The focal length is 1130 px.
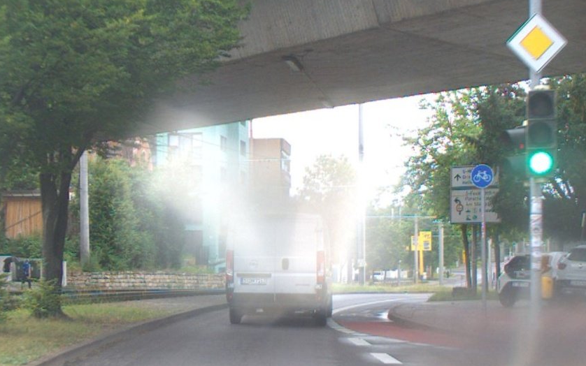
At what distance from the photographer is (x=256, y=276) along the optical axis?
22.2 meters

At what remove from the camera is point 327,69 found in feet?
104

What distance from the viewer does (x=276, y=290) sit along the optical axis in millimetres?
22171

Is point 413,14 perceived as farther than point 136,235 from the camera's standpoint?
No

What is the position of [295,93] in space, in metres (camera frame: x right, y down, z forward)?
(0.05, -2.66, 35.81)

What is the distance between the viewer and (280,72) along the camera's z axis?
3228cm

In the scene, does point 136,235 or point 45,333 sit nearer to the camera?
point 45,333

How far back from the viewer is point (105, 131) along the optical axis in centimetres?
1818

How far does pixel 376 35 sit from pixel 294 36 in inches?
94.1

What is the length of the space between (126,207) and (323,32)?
47775mm

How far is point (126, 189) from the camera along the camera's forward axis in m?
74.8

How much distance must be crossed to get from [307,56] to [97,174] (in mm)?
45984

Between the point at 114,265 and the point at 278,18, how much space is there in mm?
46400

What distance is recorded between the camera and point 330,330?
21731 mm

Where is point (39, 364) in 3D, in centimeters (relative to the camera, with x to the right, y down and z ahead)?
(-295, 202, 1289)

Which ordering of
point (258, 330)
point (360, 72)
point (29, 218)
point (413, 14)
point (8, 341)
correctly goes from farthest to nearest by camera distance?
point (29, 218)
point (360, 72)
point (413, 14)
point (258, 330)
point (8, 341)

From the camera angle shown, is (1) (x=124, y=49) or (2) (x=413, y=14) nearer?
(1) (x=124, y=49)

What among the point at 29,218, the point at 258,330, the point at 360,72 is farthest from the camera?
the point at 29,218

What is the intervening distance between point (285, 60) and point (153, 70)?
1330 centimetres

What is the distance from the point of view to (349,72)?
32241mm

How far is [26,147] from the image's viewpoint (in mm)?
17694

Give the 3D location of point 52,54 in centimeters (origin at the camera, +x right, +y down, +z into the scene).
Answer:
(-308, -158, 1437)

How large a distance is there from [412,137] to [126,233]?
99.8 feet
